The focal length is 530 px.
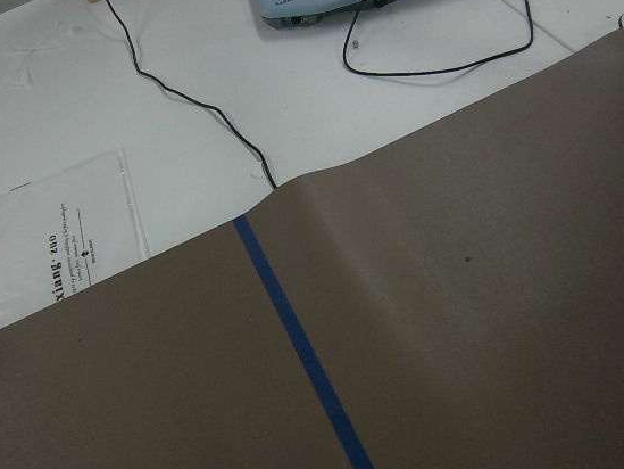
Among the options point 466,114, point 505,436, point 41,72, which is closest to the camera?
point 505,436

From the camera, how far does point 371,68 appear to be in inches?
24.52

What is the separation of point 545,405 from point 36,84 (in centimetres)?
72.1

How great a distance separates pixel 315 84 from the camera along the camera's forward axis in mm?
622

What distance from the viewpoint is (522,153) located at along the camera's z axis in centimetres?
38.6

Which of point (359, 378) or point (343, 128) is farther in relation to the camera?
point (343, 128)

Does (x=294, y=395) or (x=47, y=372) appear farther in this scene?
(x=47, y=372)

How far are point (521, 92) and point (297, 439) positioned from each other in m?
0.31

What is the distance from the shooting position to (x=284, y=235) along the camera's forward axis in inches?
14.86

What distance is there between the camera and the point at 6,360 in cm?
35.9

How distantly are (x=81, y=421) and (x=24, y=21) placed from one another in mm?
731

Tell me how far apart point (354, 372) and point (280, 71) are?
439mm

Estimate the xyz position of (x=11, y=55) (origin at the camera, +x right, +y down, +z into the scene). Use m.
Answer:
(-0.441, -0.263, 0.767)

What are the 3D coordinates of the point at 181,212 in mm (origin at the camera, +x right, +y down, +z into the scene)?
(-135, -23, 542)

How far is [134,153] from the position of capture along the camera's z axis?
0.61 meters

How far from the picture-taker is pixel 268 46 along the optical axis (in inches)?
26.69

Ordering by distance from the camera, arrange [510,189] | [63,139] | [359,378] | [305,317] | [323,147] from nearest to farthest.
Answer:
[359,378] < [305,317] < [510,189] < [323,147] < [63,139]

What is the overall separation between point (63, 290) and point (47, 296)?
0.65 inches

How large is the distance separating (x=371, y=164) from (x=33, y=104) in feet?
1.69

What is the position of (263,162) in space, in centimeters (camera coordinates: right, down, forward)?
(-5.2, -7.7, 56.2)

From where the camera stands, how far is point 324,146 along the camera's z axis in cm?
56.4

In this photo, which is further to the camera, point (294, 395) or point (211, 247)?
point (211, 247)

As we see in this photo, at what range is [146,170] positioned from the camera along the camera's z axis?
1.924 ft
